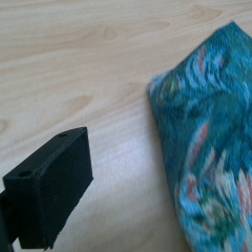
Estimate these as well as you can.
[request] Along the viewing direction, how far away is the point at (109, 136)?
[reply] 145mm.
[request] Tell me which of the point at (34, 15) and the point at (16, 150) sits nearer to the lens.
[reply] The point at (16, 150).
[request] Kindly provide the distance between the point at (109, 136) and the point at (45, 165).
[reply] 77mm.
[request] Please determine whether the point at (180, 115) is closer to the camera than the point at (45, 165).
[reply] No.
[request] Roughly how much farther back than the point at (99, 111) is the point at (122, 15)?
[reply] 57mm.
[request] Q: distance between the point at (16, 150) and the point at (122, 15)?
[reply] 148mm.
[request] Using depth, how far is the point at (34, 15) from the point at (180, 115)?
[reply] 154mm.
